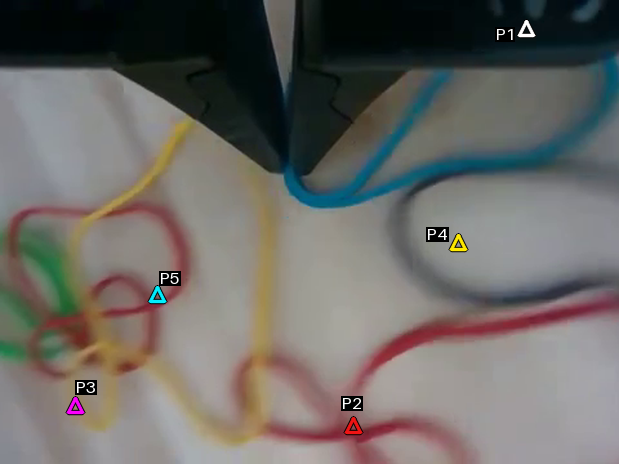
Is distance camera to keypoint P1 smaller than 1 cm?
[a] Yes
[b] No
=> [b] No
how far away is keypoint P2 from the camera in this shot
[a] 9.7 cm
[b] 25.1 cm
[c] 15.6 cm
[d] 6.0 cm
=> [a] 9.7 cm
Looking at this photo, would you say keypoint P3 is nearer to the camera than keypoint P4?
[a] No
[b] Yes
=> [a] No
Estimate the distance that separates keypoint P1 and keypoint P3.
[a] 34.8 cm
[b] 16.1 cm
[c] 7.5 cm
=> [b] 16.1 cm
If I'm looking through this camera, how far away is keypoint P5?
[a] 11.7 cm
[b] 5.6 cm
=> [a] 11.7 cm
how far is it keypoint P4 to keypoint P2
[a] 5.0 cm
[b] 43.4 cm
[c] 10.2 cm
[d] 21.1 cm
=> [a] 5.0 cm
